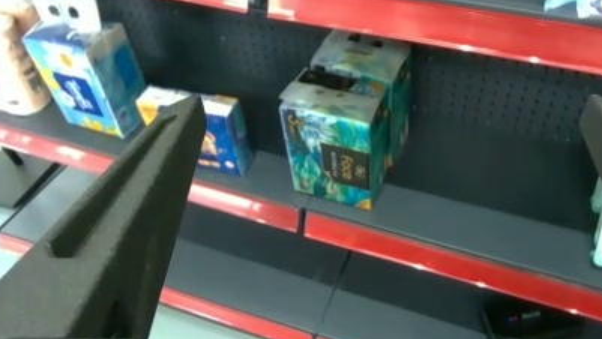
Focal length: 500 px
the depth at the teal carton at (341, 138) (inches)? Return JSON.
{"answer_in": 26.0}
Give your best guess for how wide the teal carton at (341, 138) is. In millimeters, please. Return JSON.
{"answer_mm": 150}
